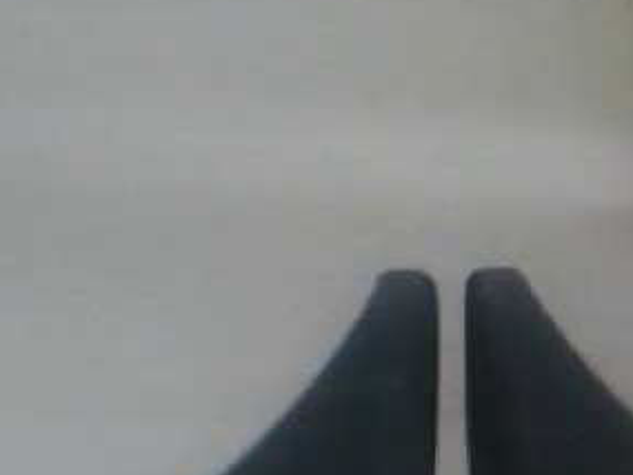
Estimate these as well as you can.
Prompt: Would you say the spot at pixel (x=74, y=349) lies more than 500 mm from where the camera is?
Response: nope

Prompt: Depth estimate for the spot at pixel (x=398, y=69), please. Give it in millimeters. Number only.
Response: 517

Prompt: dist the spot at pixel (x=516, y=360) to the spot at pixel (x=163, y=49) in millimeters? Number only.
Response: 481

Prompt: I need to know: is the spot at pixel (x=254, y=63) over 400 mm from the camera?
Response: yep

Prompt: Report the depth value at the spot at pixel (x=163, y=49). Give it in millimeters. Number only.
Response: 554

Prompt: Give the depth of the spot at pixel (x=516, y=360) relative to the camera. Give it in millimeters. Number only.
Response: 94

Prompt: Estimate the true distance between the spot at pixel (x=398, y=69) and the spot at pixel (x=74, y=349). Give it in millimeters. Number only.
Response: 208

